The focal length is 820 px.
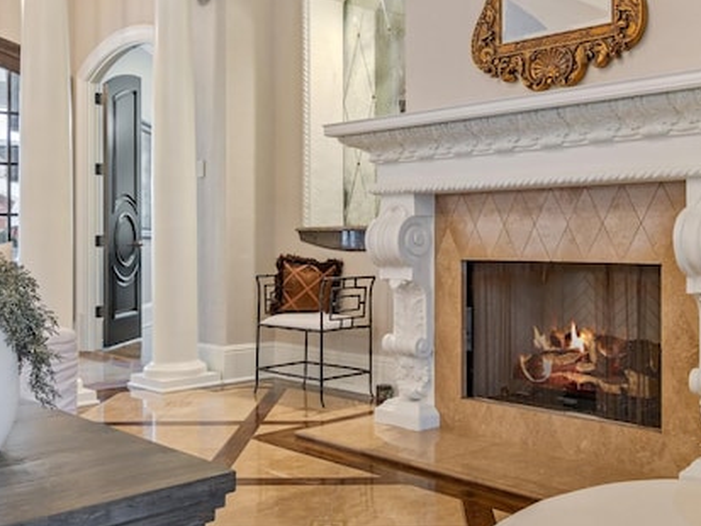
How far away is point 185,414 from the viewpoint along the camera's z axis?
434 cm

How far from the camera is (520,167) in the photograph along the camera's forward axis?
3205 millimetres

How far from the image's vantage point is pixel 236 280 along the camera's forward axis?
5.28 m

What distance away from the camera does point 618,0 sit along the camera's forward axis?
9.53 ft

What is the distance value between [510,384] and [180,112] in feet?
8.98

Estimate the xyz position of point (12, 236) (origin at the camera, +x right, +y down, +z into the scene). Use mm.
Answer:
(-2791, -222, 6895)

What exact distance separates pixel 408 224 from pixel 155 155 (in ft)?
7.02

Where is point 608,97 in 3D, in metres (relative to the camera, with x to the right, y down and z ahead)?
(0.88, -0.57, 2.74)

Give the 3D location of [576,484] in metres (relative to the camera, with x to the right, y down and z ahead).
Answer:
(0.79, 0.78, 2.87)

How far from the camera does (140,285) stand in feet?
24.6

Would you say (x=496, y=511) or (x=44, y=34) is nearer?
(x=496, y=511)

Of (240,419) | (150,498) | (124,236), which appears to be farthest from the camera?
(124,236)

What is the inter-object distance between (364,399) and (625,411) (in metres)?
1.84

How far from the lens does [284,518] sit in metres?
2.71

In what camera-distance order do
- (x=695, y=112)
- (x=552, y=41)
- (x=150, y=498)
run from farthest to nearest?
(x=552, y=41) → (x=695, y=112) → (x=150, y=498)

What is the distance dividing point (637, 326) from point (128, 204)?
514 centimetres

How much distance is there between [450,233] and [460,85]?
25.9 inches

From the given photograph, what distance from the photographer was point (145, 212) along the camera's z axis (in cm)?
774

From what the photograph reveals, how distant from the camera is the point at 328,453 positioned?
350cm

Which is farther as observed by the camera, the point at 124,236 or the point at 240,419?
the point at 124,236

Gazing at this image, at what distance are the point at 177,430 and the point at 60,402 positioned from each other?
1115 millimetres

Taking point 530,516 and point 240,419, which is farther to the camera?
point 240,419

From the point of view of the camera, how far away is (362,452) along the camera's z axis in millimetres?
3415
